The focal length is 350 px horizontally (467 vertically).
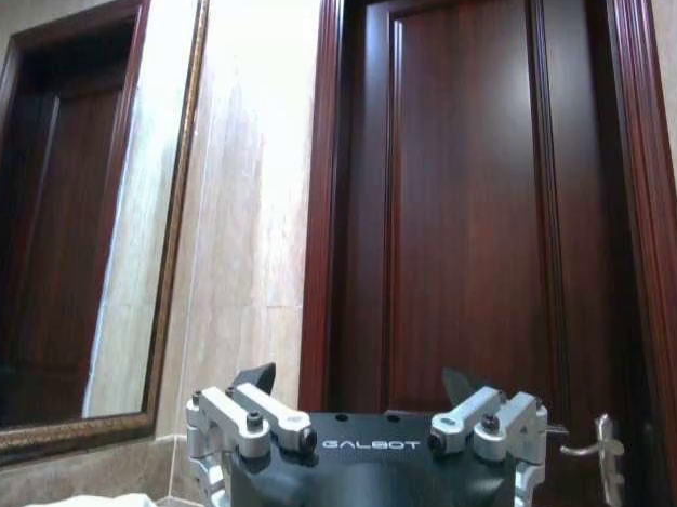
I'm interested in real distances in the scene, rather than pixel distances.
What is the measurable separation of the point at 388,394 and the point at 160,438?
60.0 centimetres

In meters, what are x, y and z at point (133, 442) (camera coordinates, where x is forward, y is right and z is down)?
(0.833, -0.486, 0.336)

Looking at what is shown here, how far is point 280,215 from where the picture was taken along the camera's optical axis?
1.000 meters

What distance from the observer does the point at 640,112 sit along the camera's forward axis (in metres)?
0.734

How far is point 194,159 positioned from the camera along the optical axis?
1109mm

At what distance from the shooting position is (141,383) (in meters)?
1.033

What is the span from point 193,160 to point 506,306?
0.955 metres

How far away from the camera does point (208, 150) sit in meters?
1.124

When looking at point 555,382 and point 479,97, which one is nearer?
point 555,382

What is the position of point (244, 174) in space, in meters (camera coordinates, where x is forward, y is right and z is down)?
(1.063, -0.281, -0.178)

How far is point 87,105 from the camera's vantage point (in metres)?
1.456

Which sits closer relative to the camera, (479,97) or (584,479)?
(584,479)

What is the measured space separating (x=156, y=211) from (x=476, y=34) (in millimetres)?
1067

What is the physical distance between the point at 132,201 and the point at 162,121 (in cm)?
22.7

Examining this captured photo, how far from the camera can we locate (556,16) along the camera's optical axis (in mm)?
939

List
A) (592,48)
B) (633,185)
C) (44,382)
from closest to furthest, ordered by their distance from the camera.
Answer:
1. (633,185)
2. (592,48)
3. (44,382)

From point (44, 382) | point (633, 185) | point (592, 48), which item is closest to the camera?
point (633, 185)

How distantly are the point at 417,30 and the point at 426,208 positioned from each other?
43.1cm

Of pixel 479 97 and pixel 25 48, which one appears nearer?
pixel 479 97

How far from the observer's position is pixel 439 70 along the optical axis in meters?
1.026

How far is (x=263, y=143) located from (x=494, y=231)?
2.224ft

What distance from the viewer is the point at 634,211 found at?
723 mm

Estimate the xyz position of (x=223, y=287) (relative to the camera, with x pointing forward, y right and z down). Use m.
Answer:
(1.018, -0.332, 0.072)
